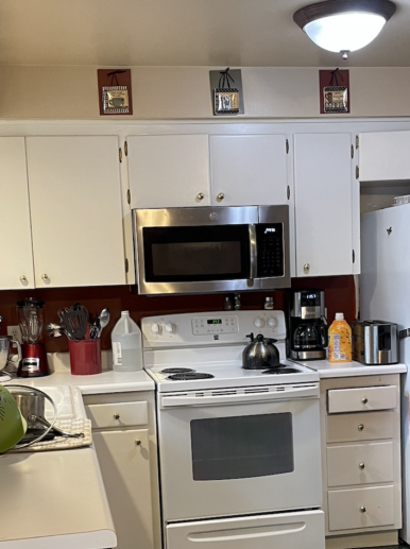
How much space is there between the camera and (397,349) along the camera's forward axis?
389 centimetres

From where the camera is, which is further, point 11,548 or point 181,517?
point 181,517

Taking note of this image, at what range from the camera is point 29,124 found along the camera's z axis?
3.84 meters

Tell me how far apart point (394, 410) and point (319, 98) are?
159cm

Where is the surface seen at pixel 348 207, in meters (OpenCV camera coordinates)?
(0.73, -0.33, 4.12)

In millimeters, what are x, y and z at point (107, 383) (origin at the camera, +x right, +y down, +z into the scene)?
(-439, 495, 3582)

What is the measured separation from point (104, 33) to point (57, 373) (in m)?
1.63

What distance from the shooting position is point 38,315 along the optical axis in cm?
396

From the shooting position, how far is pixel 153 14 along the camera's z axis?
3.15m

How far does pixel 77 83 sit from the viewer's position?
3864 mm

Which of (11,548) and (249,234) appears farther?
(249,234)

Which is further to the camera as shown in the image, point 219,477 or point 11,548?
point 219,477

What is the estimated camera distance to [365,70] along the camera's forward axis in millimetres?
4139

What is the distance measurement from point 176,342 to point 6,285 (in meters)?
0.92

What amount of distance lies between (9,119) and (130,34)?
0.76 meters

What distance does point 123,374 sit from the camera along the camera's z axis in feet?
12.8

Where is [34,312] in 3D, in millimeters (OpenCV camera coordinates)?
(-837, 191, 3940)

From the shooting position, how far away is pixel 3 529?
1526 millimetres

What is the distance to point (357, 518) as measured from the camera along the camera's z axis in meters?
3.74

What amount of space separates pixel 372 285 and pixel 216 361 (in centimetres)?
91

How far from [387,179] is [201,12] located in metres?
1.46
